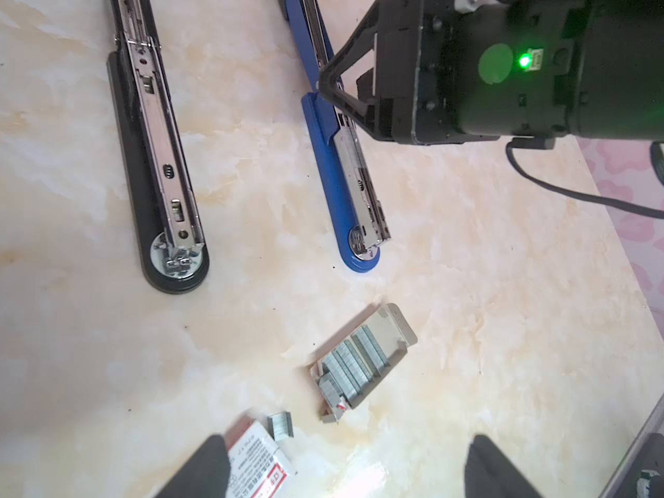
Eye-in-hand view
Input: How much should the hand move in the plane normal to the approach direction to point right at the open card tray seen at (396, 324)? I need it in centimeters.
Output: 4.5 cm right; 9.2 cm down
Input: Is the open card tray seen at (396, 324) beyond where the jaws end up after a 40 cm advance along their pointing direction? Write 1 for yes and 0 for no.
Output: 0
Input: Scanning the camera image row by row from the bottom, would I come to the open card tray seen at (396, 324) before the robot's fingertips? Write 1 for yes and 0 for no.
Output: 0
